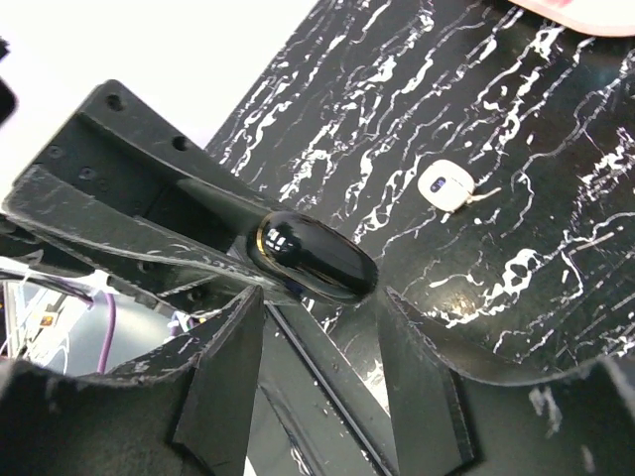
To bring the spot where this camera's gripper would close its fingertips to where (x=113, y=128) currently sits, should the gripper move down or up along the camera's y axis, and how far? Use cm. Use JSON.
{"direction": "up", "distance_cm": 6.9}

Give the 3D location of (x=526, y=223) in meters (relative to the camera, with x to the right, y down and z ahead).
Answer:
(0.189, -0.017, 0.356)

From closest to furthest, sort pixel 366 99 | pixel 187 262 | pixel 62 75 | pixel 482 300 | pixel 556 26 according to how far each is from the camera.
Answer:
pixel 187 262 < pixel 482 300 < pixel 556 26 < pixel 366 99 < pixel 62 75

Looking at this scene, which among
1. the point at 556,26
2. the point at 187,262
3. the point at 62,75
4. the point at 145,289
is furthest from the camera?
the point at 62,75

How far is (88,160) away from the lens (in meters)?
0.175

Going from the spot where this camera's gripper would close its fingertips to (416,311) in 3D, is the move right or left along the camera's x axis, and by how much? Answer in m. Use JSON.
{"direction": "right", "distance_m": 0.028}

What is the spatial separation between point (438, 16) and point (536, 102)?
19.6cm

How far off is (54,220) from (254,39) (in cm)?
61.9

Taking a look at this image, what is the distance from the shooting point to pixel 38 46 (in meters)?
0.526

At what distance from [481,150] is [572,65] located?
11.5 centimetres

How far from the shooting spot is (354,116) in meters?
0.517

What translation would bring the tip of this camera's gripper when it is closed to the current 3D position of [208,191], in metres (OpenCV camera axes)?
(-0.049, -0.042, 0.027)

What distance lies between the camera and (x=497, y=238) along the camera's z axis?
36.5cm

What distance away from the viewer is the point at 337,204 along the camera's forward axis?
48.4 centimetres

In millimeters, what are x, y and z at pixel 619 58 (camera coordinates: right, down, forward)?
(277, -171, 357)

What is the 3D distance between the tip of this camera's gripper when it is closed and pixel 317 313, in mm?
306

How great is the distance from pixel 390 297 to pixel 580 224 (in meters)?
0.290

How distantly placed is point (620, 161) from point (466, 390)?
375mm

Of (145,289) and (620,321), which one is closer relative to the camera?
(145,289)

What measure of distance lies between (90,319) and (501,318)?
687mm

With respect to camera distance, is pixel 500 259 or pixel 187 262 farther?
pixel 500 259

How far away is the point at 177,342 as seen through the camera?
89 millimetres

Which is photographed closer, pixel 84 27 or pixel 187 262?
pixel 187 262

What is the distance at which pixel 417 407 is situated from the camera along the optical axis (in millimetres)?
81

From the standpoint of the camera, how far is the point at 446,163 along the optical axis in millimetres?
397

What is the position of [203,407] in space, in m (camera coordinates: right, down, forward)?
(-0.023, 0.032, 0.074)

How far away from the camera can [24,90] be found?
544 millimetres
